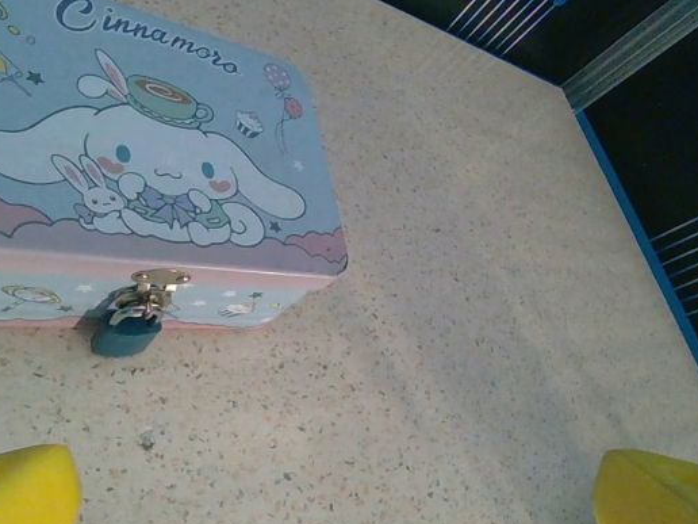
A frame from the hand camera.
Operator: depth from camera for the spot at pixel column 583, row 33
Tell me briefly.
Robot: About 0.736 m from the camera.
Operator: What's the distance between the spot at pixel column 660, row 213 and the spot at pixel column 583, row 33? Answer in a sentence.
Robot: That's roughly 0.268 m.
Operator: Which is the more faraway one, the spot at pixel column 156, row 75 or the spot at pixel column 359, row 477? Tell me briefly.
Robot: Probably the spot at pixel column 359, row 477.
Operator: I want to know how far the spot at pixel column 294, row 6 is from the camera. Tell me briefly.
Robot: About 0.461 m.
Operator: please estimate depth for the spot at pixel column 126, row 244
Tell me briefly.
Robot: Close to 0.183 m.
